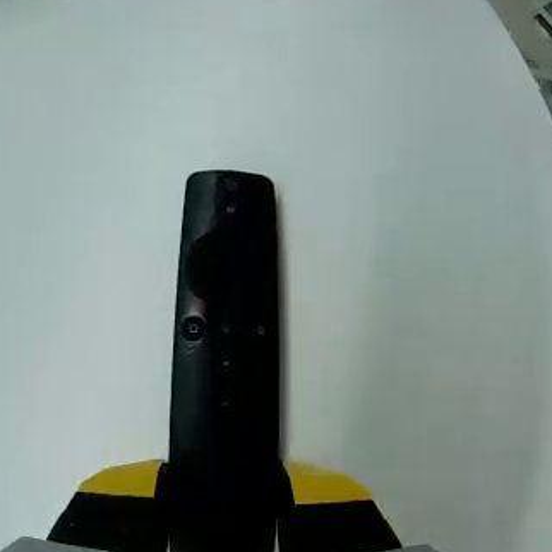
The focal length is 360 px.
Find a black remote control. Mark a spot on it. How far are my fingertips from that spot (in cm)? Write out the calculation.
Where the fingertips would meet: pixel (220, 423), depth ≈ 12.4 cm
Black remote control: pixel (225, 472), depth ≈ 10.0 cm
Ahead = object depth - fingertip depth = 10.0 - 12.4 = -2.4 cm
Right of the fingertips ≈ 0.2 cm
Down from the fingertips ≈ 0.7 cm
Distance = sqrt(ahead^2 + right^2 + down^2) = sqrt((-2.4)^2 + 0.2^2 + 0.7^2) = 2.5 cm
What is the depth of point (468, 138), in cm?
16.3
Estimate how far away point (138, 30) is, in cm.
20.9
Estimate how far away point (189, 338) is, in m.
0.115
